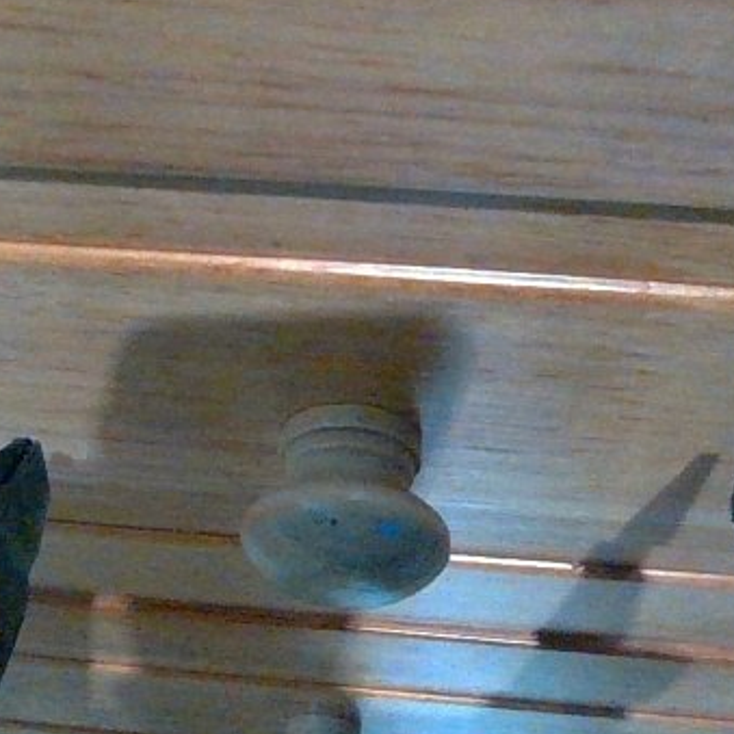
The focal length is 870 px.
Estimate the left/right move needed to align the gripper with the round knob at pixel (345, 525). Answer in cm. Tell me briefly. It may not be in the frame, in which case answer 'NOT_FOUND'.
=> Approximately 0.5 cm to the left.
